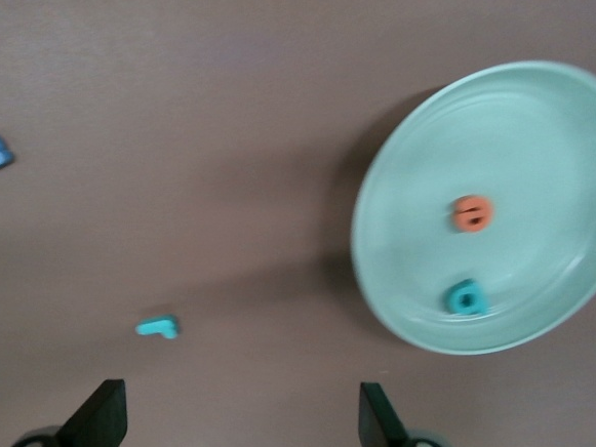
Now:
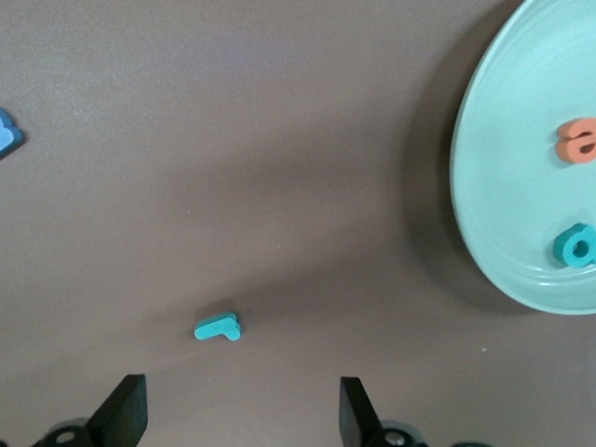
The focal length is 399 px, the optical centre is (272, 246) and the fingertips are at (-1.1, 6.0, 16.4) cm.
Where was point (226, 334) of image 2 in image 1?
[163, 333]
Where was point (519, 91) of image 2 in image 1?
[425, 167]
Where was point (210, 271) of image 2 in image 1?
[155, 279]
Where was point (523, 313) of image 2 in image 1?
[417, 348]
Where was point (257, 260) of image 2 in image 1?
[196, 275]
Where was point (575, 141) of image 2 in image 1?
[467, 214]
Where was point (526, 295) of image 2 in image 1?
[419, 336]
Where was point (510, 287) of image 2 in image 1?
[404, 329]
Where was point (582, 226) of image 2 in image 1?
[470, 281]
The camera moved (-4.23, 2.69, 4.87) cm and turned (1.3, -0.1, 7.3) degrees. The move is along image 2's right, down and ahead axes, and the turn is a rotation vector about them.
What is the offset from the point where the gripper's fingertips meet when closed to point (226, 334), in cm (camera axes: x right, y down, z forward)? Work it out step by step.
In image 1: (163, 333)
Lens distortion: small
Corrected for the turn = (163, 333) rotated by (-1.3, 0.1, -7.3) degrees = (176, 356)
Disparity in x = 176 - 226 = -50 px
Pixels from centre = 176 - 272 = -96 px
Depth = (focal length * move right - pixels from centre * move ahead) / disparity = (399 * (-4.23) - (-96) * 4.87) / (-50) = (-1687.77 - (-467.52)) / (-50) = -1220.25 / (-50) = 24.4 cm
Right of the camera = (x - centre x) * depth / focal length = (226 - 272) * 24.4 / 399 = -2.8 cm
Down from the camera = (y - centre y) * depth / focal length = (334 - 246) * 24.4 / 399 = 5.4 cm
From the fingertips = (right, down, depth) - fingertips = (-2.8, 5.4, 24.4) - (-1.1, 6.0, 16.4) = (-1.7, -0.6, 8.0) cm
Is that point where the fingertips would close? no
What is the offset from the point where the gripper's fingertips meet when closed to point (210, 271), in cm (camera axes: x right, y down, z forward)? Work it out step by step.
In image 1: (155, 279)
Lens distortion: small
Corrected for the turn = (155, 279) rotated by (-1.3, 0.1, -7.3) degrees = (161, 303)
Disparity in x = 161 - 210 = -49 px
Pixels from centre = 161 - 272 = -111 px
Depth = (focal length * move right - pixels from centre * move ahead) / disparity = (399 * (-4.23) - (-111) * 4.87) / (-49) = (-1687.77 - (-540.57)) / (-49) = -1147.2 / (-49) = 23.4 cm
Right of the camera = (x - centre x) * depth / focal length = (210 - 272) * 23.4 / 399 = -3.6 cm
Down from the camera = (y - centre y) * depth / focal length = (271 - 246) * 23.4 / 399 = 1.5 cm
From the fingertips = (right, down, depth) - fingertips = (-3.6, 1.5, 23.4) - (-1.1, 6.0, 16.4) = (-2.5, -4.5, 7.0) cm
Is that point where the fingertips would close? no
